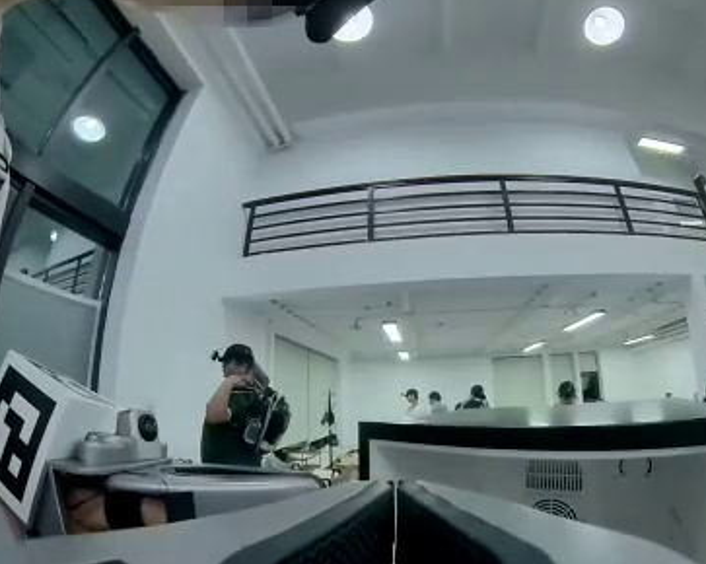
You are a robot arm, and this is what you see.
the point at [393, 183] depth - 3.43 m
the fridge at [590, 483] depth - 0.27 m
the point at [384, 343] depth - 5.02 m
the point at [588, 475] depth - 0.28 m
the point at [563, 352] depth - 4.24 m
the point at [539, 193] depth - 2.96 m
the point at [218, 92] distance from viewpoint - 3.22 m
camera depth of the point at [141, 304] - 2.25 m
